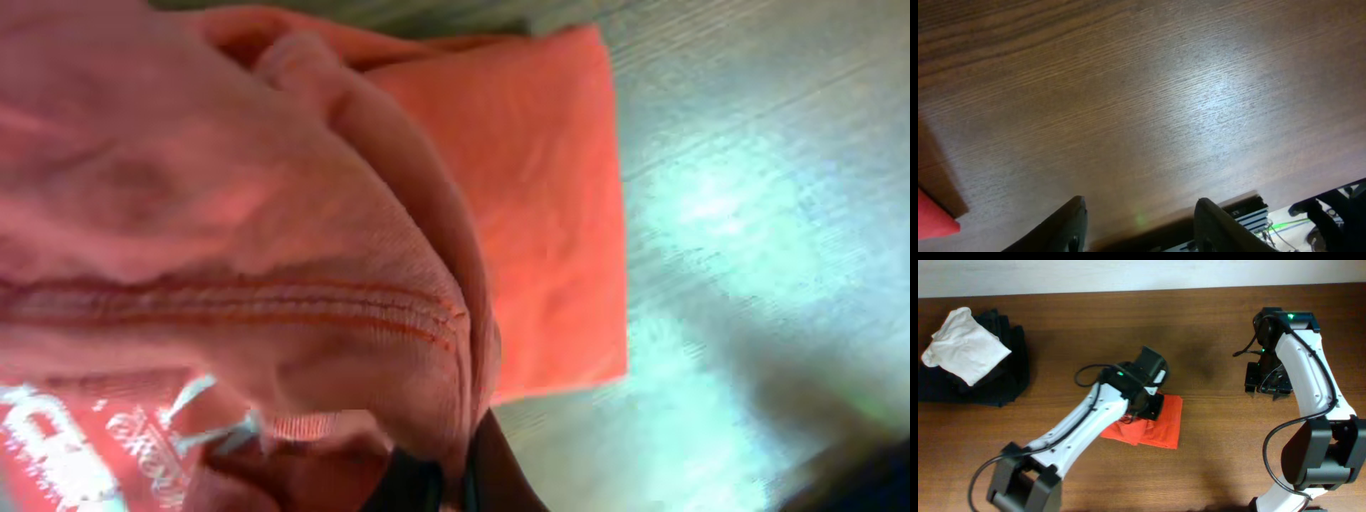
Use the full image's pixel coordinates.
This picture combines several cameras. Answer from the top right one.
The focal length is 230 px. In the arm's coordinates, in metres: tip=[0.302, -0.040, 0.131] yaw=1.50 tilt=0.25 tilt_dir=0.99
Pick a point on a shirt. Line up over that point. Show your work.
Shirt: at (932, 217)
Going straight down, the gripper lands at: (1107, 84)
Offset right in the image: about -0.194 m
Offset up in the image: about -0.129 m
Image right, in the arm's axes = (cos(yaw), sin(yaw)) = (cos(1.50), sin(1.50)) = (0.071, 0.997)
Image up, in the arm's axes = (-sin(yaw), cos(yaw)) = (-0.997, 0.071)
Move = offset right * image right + offset up * image up = -0.194 * (0.071, 0.997) + (-0.129) * (-0.997, 0.071) = (0.115, -0.203) m
New position = tip + move = (0.302, -0.040) + (0.115, -0.203) = (0.417, -0.243) m
Length of the move = sqrt(0.115^2 + (-0.203)^2) = 0.233 m
Lined up before the move (within 0.02 m)? 0.233 >= 0.02, so no
